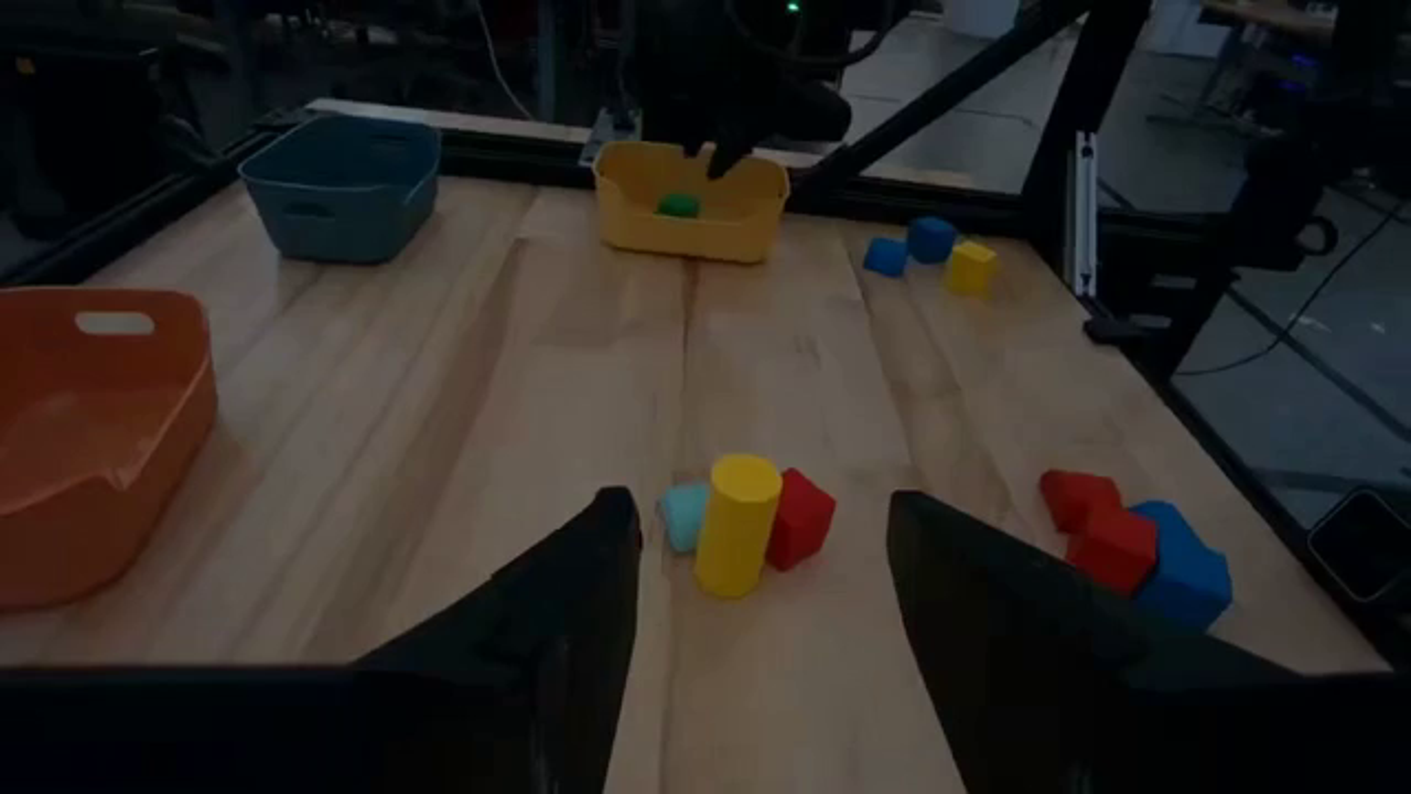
1. With two side-by-side cameras at this spot, which would have the smaller pixel offset between views: the yellow cylinder located at [746, 484] or the green block located at [677, 206]? Answer in JSON.
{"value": "the green block"}
2. Consider two claims. First: the green block located at [677, 206] is farther from the lens than the yellow cylinder located at [746, 484]. Second: the yellow cylinder located at [746, 484] is farther from the lens than the green block located at [677, 206]. Which one is wrong, the second claim or the first claim? Answer in JSON.
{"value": "the second claim"}
3. In a top-to-bottom list of what's in the photo, would the green block located at [677, 206] be placed ahead of the yellow cylinder located at [746, 484]? Answer in JSON.
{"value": "yes"}
